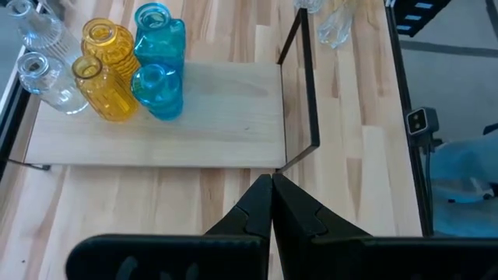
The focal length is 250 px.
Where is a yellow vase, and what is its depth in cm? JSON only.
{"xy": [104, 89], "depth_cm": 33.4}
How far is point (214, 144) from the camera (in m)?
0.416
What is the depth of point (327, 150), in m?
0.482
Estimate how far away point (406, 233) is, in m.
0.449
